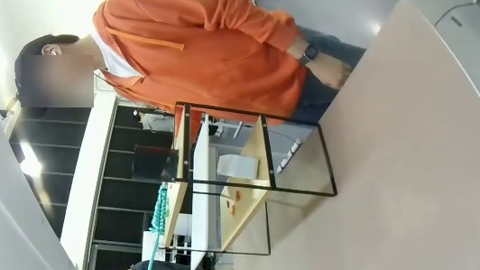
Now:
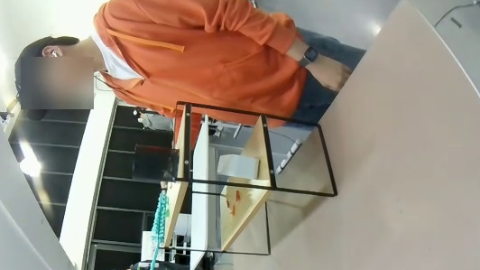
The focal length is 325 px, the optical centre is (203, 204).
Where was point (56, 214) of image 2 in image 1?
[57, 214]
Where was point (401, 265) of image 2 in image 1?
[402, 266]
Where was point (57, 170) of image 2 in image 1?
[57, 170]
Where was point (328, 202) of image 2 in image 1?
[328, 202]
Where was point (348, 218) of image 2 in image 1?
[348, 217]
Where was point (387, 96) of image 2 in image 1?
[387, 95]
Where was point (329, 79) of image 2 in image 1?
[330, 77]
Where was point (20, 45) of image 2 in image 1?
[20, 44]
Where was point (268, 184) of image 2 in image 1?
[267, 184]
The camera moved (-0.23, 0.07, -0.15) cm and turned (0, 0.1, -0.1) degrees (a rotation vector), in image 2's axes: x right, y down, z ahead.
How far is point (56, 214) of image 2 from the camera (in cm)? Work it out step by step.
In image 1: (57, 214)
Lens distortion: too large to triangulate
Estimated depth ≈ 557.4 cm
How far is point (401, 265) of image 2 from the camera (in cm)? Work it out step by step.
In image 1: (402, 266)
Lens distortion: too large to triangulate
Estimated depth ≈ 45.0 cm
